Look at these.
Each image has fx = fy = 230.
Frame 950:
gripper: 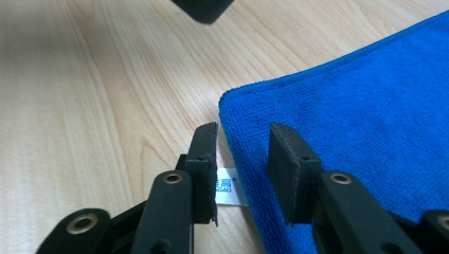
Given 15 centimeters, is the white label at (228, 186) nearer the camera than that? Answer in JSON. {"answer": true}
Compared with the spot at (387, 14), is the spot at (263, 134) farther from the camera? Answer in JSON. {"answer": false}
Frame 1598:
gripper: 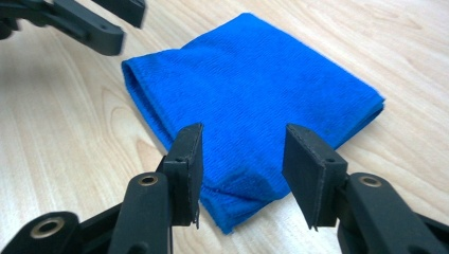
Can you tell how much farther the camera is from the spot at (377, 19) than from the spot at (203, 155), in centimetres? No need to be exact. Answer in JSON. {"answer_cm": 9}
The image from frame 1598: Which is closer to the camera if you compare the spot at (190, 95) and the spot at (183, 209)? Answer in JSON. {"answer": "spot at (183, 209)"}
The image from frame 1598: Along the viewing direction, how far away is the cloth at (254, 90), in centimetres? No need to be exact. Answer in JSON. {"answer_cm": 18}
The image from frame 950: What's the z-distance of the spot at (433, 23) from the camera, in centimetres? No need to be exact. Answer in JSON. {"answer_cm": 21}
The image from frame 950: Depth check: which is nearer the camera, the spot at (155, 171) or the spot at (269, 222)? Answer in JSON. {"answer": "spot at (269, 222)"}
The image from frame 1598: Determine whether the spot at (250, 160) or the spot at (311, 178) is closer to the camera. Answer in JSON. {"answer": "spot at (311, 178)"}
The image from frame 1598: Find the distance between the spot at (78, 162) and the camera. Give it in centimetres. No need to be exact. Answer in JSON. {"answer_cm": 17}
